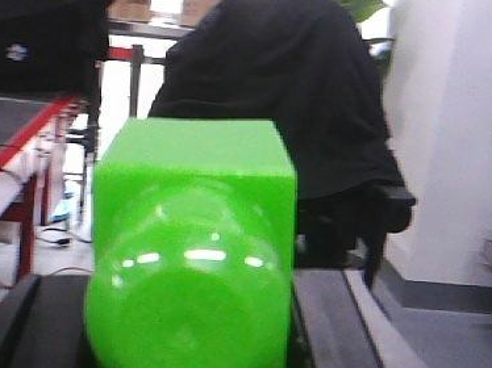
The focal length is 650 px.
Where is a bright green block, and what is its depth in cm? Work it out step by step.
Position in the image: (190, 291)
Endpoints: (88, 294), (290, 300)
Apparent size = sqrt((290 - 88)^2 + (300 - 294)^2) = 202 px
Actual size: about 2.7 cm
Depth = focal length * actual size / apparent size = 650 * 2.7 / 202 = 8.7 cm
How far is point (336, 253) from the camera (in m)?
1.726
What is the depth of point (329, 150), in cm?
169.7
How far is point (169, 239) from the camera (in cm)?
8.5
